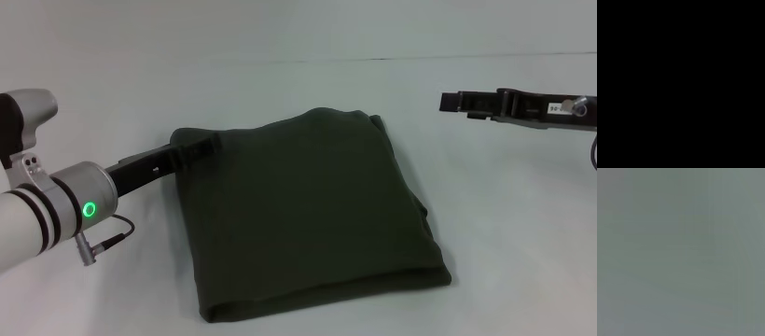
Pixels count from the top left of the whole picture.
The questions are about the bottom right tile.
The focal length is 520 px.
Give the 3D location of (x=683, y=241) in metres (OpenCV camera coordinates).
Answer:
(0.002, -0.009, 0.424)

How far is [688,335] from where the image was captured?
318 mm

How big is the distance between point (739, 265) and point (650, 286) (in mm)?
131

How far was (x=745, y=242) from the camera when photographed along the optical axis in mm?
503

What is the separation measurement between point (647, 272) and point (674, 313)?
0.127ft

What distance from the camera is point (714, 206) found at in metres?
0.537

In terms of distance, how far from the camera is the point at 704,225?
480 mm

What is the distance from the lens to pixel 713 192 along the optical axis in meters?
0.574

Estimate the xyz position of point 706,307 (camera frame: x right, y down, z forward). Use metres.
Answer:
(0.017, 0.039, 0.357)

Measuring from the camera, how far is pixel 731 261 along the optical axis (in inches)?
17.57

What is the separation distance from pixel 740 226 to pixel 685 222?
0.310ft

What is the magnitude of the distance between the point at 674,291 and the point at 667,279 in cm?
1.2

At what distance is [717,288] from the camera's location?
1.284ft

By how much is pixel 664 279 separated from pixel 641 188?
135mm

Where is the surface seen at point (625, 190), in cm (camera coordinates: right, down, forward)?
(-4.8, -5.3, 44.2)

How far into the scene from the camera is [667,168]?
0.551m

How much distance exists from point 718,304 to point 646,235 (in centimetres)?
7.8

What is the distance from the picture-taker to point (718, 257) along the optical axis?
43.9 centimetres
